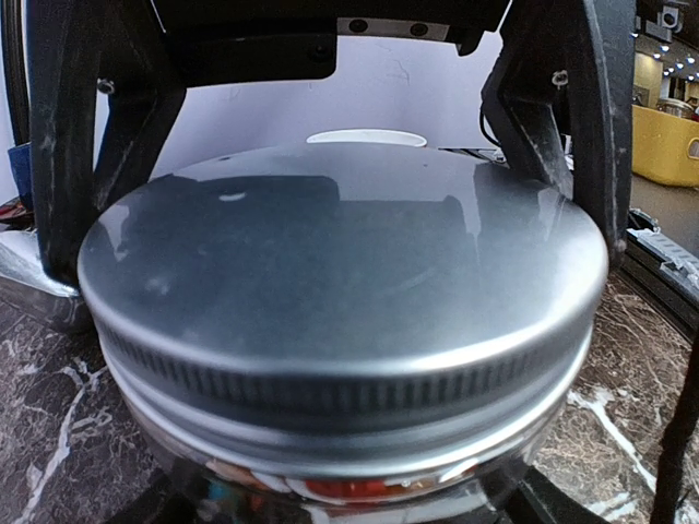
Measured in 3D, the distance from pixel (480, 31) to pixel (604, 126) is 2.8 in.
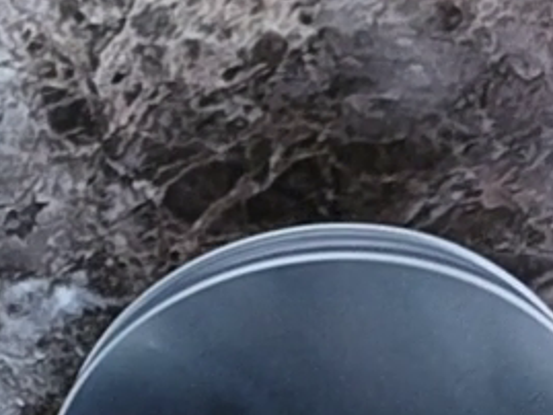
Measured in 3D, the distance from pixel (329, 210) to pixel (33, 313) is 1.8 in.
